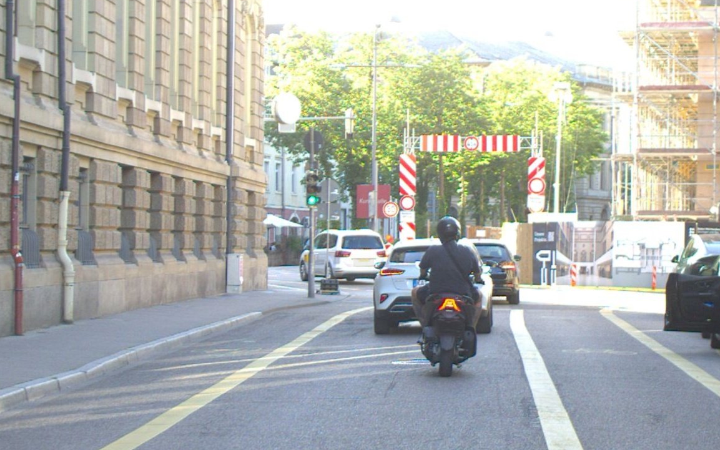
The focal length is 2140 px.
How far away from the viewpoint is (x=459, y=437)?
1597 centimetres

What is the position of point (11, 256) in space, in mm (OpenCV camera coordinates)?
(-4681, 427, 28629)

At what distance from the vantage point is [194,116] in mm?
45805

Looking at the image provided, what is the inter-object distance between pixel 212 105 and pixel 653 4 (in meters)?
24.4

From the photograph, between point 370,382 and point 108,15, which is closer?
point 370,382

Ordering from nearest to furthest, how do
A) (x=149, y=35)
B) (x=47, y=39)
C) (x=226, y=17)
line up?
(x=47, y=39), (x=149, y=35), (x=226, y=17)

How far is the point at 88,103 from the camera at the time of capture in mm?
35225

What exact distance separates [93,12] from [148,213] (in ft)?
17.1

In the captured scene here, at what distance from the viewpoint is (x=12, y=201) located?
93.7ft

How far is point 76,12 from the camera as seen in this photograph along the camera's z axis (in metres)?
33.1

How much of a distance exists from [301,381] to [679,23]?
4886cm

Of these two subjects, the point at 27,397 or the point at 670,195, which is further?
the point at 670,195

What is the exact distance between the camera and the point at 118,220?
36.9m

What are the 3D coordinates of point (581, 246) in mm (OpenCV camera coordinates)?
(6707, 642, 65183)

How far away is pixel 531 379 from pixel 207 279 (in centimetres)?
2540

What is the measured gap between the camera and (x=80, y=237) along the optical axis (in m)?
33.0

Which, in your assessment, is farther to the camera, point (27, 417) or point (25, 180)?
point (25, 180)

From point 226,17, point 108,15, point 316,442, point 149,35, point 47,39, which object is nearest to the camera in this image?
point 316,442

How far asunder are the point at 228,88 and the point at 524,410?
35760 mm

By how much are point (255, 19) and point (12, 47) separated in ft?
86.2

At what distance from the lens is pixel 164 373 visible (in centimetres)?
2373

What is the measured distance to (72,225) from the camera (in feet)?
108

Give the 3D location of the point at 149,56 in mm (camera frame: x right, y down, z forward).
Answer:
(-4001, -3181, 40628)
